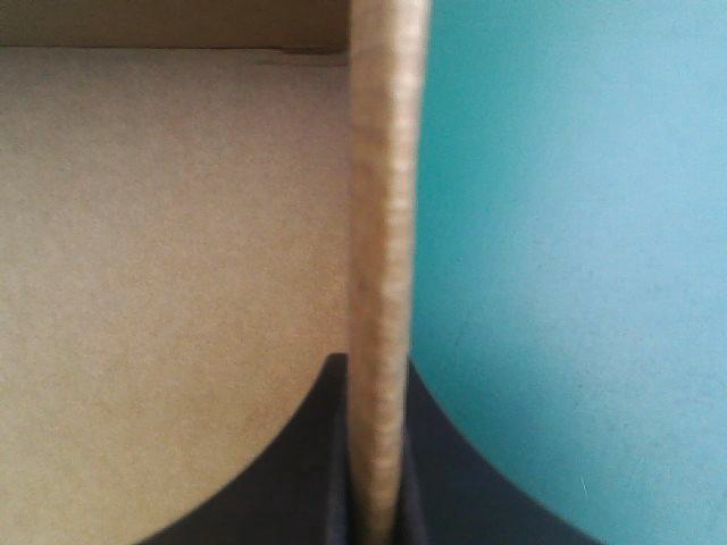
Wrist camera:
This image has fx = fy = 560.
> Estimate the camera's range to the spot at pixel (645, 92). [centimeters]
39.4 centimeters
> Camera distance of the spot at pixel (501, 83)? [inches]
17.2 inches
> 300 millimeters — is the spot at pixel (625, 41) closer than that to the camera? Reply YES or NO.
NO
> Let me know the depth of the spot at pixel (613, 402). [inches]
13.3 inches
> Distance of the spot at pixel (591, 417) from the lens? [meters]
0.339 meters
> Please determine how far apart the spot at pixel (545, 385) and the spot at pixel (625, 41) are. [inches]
10.0 inches
